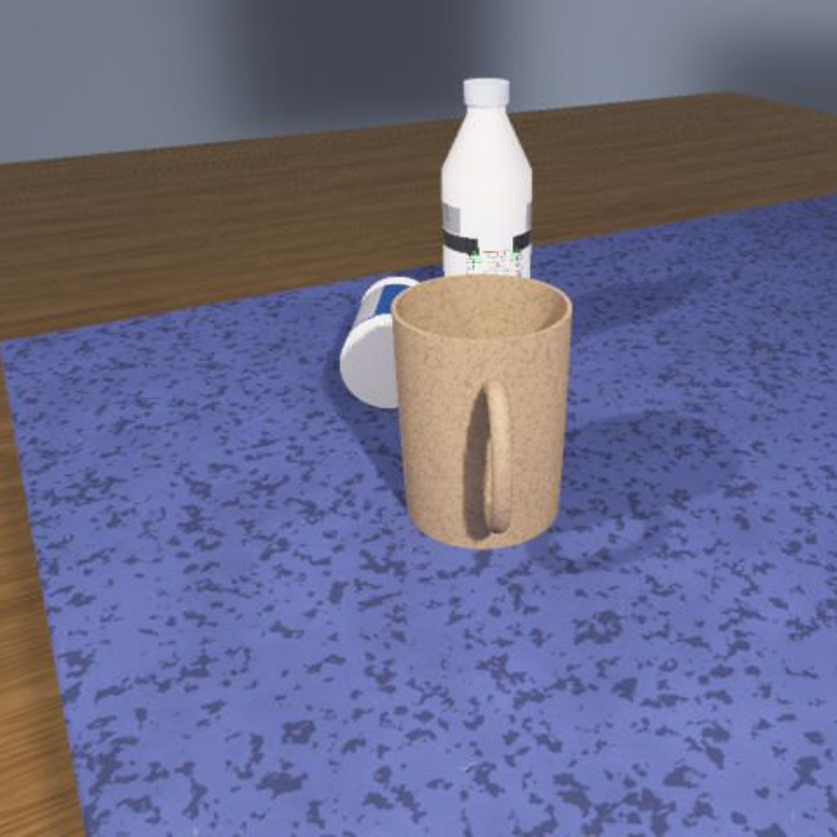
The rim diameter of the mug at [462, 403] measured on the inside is 85 millimetres.
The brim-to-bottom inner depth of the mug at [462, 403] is 112 millimetres.
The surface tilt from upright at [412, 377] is 1 degree.
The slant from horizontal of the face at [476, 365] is 90 degrees.
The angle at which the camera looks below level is 29 degrees.
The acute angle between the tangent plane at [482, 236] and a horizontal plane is 90 degrees.
